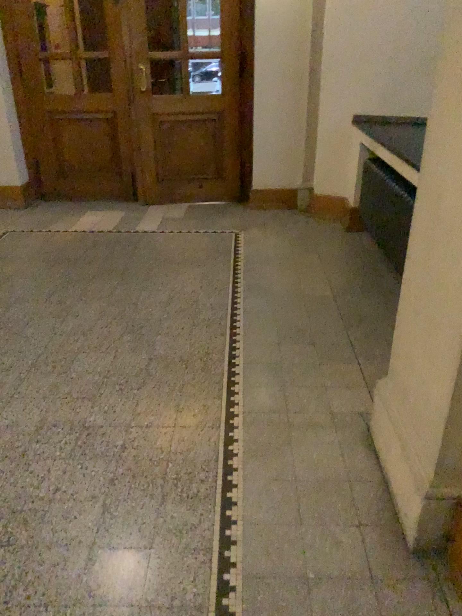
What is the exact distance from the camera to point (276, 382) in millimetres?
2520

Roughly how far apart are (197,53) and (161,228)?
1.76m

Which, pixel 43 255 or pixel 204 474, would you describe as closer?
pixel 204 474

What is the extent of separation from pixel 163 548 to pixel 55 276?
253cm

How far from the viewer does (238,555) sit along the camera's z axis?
1.65 meters

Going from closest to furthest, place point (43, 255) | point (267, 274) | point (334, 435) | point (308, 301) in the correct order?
point (334, 435)
point (308, 301)
point (267, 274)
point (43, 255)

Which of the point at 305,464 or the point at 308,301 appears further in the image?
the point at 308,301

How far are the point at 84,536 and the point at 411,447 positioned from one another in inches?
44.4

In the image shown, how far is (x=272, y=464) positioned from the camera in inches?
79.4

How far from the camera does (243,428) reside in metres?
2.22

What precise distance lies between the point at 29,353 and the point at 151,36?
344cm

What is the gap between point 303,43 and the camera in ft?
15.0

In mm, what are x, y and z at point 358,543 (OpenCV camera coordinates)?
(426, 804, 1688)

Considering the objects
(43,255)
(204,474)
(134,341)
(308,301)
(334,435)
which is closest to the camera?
(204,474)

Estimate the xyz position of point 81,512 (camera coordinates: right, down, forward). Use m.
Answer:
(-0.53, 0.75, 1.81)

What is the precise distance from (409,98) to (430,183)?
3.02 meters

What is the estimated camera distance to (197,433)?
219 centimetres

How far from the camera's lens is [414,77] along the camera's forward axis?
4109 mm

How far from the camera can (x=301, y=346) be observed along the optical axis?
2822mm

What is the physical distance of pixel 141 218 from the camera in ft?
16.3

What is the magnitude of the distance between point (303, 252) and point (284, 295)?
828mm

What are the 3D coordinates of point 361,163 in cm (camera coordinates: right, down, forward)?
(101, -106, 393)

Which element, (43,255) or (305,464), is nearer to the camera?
(305,464)
